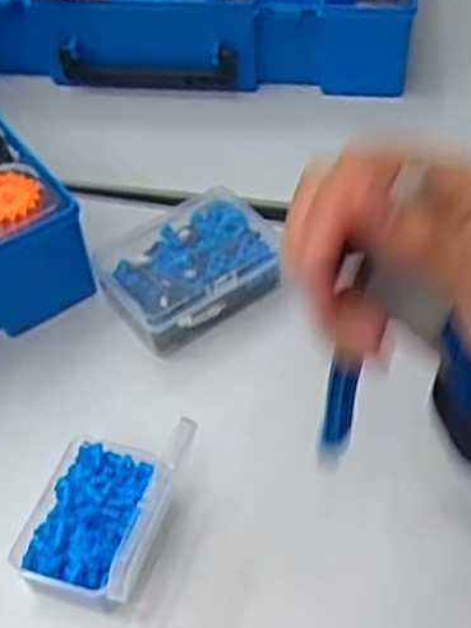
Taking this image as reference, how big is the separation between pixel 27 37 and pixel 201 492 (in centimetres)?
36.2

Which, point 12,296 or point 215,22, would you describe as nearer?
point 12,296

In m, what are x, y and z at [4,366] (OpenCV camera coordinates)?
(-0.128, 0.031, 0.477)

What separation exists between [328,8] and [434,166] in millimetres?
322

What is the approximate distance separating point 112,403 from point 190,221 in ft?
0.384

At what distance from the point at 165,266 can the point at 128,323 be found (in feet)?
0.127

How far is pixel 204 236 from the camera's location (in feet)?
1.619

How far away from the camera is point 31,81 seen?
63.6 cm

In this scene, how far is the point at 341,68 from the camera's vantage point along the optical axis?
23.50 inches

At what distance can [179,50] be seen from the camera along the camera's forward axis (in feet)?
1.955

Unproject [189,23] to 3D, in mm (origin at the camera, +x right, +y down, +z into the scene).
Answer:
(-29, -189, 582)

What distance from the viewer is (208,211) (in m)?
0.506

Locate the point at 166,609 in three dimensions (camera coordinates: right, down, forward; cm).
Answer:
(-3.2, 13.6, 37.7)

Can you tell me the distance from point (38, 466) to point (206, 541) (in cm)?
10.6

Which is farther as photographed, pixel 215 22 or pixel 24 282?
pixel 215 22

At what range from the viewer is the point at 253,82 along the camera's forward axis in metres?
0.607

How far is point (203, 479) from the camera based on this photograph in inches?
16.60

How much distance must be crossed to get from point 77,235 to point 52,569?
0.182 metres

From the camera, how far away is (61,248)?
0.469 m

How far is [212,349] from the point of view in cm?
46.9
